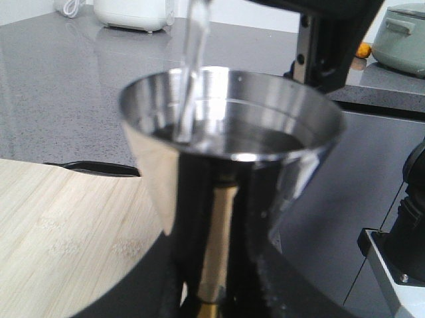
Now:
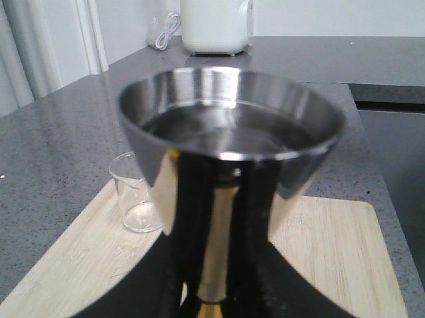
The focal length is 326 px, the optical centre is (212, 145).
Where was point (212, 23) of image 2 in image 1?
out of view
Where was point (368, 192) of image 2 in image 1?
hidden
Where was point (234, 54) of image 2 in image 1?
[151, 31]
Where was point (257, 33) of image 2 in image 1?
[182, 14]
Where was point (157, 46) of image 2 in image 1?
[66, 13]
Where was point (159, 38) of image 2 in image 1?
[68, 4]
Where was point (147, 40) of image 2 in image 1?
[54, 4]
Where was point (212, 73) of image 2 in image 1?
moved
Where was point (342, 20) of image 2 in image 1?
[264, 13]
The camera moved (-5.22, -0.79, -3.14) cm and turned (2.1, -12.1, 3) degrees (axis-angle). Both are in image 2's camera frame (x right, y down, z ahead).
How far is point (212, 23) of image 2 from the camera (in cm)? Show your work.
Same point in image 1: out of view, so can't triangulate
Depth by eye ≈ 93.6 cm
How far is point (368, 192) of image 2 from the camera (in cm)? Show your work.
Same point in image 1: hidden, so can't triangulate
Depth by eye ≈ 36.7 cm
